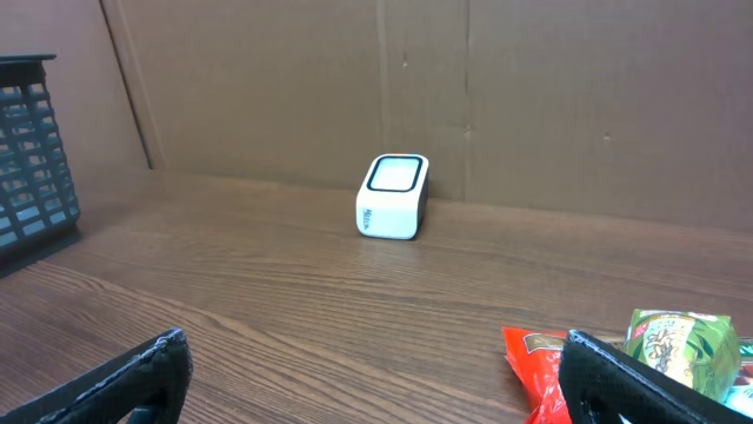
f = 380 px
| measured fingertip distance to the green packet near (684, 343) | 219 mm |
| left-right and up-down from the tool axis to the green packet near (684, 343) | right: 177 mm / down: 87 mm |
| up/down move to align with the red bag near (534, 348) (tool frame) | down: 143 mm |
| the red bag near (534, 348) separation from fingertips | 239 mm |
